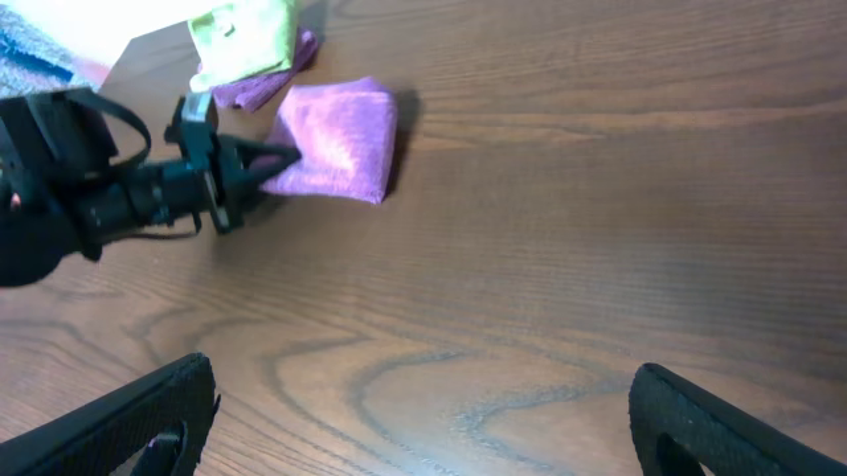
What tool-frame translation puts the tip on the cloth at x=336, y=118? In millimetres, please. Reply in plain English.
Approximately 78 mm left, 7 mm up and 327 mm forward.
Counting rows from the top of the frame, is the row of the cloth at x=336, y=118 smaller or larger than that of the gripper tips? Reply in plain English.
The row number is smaller for the cloth at x=336, y=118.
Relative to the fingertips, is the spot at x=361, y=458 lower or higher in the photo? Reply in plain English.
The spot at x=361, y=458 is lower in the photo.
